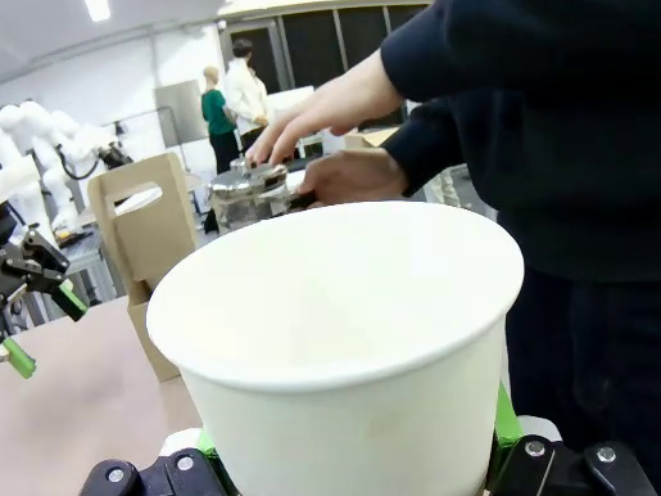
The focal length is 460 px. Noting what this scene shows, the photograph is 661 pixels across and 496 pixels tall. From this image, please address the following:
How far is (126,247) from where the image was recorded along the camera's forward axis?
1.692 feet

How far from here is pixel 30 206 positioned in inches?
70.33

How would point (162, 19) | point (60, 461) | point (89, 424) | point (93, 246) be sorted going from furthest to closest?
point (162, 19), point (93, 246), point (89, 424), point (60, 461)

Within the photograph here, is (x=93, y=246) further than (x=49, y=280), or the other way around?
(x=93, y=246)

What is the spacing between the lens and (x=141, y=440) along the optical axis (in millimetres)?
379

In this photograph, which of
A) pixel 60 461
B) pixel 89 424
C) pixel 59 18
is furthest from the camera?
pixel 59 18

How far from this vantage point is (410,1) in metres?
6.413

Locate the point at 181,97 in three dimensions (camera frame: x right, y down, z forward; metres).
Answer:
(-1.970, -1.995, 5.779)

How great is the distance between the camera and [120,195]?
50.1cm

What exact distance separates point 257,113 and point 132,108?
8.696ft

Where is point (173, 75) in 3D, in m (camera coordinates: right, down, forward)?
(-2.092, -2.304, 5.737)

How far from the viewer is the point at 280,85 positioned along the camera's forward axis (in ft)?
20.608

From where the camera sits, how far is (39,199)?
1.825m

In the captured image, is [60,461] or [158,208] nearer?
[60,461]

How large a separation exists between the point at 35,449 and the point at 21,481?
50 mm

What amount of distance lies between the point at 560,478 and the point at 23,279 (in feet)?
1.520

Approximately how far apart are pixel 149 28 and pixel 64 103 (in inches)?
58.14

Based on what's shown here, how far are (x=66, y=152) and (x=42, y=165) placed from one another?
0.617 m

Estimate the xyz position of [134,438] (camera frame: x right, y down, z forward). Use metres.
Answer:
(-0.184, 0.174, 0.384)

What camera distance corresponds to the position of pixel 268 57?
6.121 m

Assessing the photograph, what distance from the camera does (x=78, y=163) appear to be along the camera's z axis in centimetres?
193.2

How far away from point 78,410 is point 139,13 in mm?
5382

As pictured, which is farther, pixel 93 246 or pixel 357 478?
pixel 93 246
